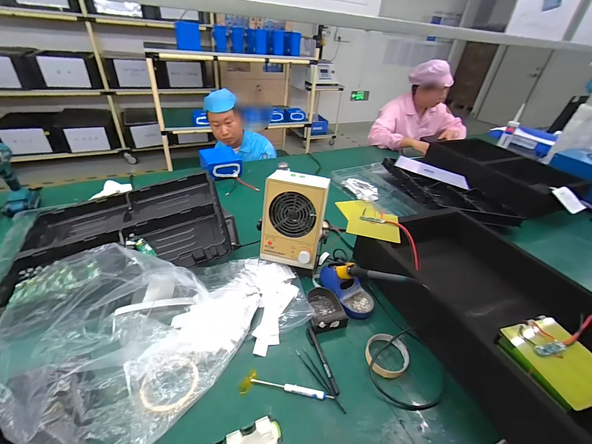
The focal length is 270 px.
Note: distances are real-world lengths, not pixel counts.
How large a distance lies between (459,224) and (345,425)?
60.9 centimetres

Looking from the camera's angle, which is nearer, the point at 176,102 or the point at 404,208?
the point at 404,208

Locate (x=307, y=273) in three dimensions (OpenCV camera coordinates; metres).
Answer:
(0.030, 0.134, 0.715)

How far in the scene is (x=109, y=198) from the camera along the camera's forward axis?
2.546 feet

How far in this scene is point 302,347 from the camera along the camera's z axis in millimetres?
550

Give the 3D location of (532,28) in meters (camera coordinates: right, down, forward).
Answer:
(0.657, -0.536, 0.762)

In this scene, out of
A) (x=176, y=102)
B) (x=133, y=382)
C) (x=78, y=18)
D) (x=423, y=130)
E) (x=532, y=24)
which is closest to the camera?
(x=133, y=382)

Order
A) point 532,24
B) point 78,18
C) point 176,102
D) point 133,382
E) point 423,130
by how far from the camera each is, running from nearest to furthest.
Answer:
point 133,382, point 532,24, point 423,130, point 78,18, point 176,102

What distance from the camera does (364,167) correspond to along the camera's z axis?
48.30 inches

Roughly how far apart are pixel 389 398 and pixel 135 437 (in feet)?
1.314

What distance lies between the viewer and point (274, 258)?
0.685 metres

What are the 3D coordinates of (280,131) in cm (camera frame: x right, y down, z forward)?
(-14.9, -85.2, 256.9)

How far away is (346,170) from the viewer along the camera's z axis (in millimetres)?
1252

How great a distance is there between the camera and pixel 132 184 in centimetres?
103.2

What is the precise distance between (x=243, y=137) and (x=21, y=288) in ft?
3.659

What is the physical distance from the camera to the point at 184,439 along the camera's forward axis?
421mm

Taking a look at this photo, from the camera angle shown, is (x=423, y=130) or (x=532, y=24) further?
(x=423, y=130)

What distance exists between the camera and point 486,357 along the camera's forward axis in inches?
17.77

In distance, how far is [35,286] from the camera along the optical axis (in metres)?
0.578

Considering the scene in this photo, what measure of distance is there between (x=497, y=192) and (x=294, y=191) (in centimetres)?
91.5

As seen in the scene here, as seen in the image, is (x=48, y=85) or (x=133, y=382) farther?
(x=48, y=85)

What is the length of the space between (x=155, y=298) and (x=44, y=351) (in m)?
0.184

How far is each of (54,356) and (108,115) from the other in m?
2.517
